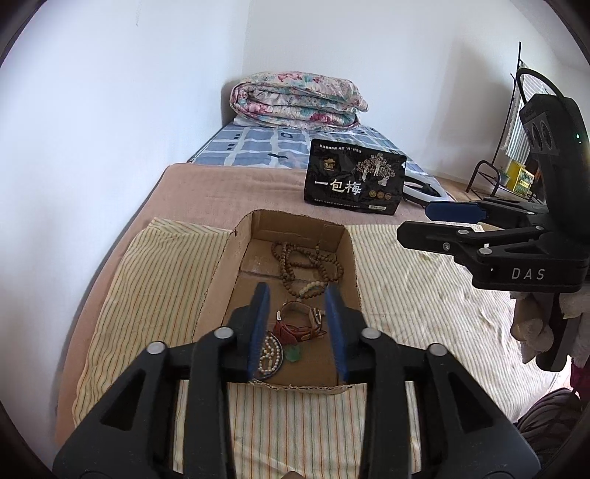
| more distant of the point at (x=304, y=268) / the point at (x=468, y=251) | the point at (x=304, y=268) |
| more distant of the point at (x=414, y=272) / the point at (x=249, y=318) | the point at (x=414, y=272) |
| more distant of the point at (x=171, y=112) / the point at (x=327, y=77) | the point at (x=327, y=77) |
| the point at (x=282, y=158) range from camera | 749 millimetres |
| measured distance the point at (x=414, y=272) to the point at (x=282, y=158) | 560 millimetres |
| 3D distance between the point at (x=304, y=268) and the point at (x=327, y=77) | 1106 millimetres |
